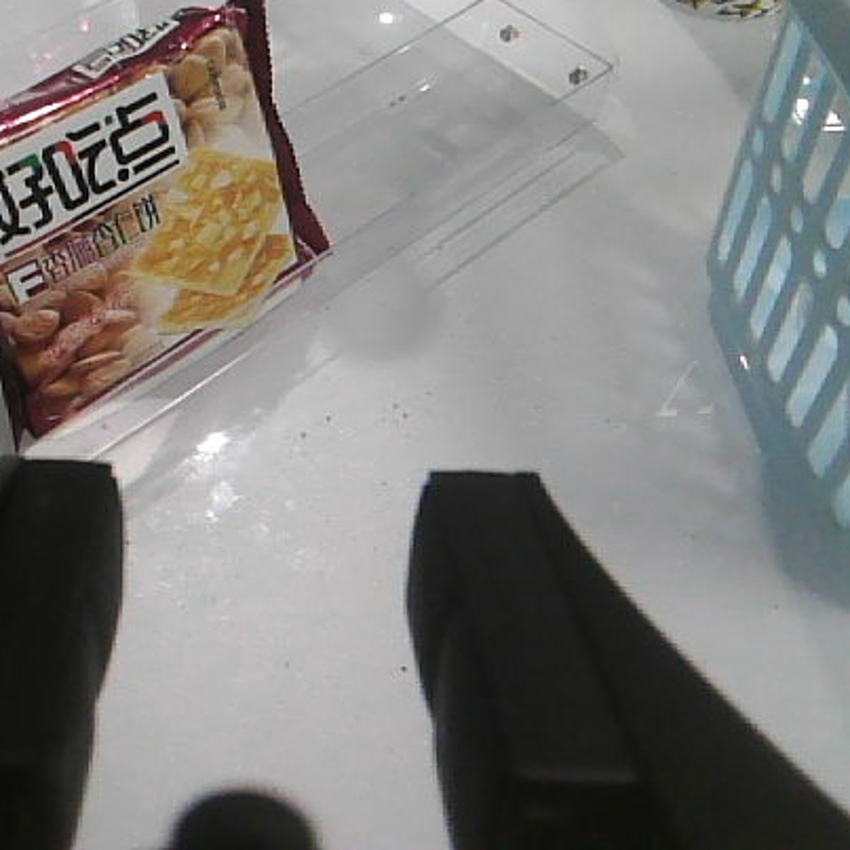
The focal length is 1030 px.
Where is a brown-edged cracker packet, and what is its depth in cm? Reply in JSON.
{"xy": [114, 216], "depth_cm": 35.8}
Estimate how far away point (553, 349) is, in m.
0.425
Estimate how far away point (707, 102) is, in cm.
51.5
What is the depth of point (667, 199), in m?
0.475
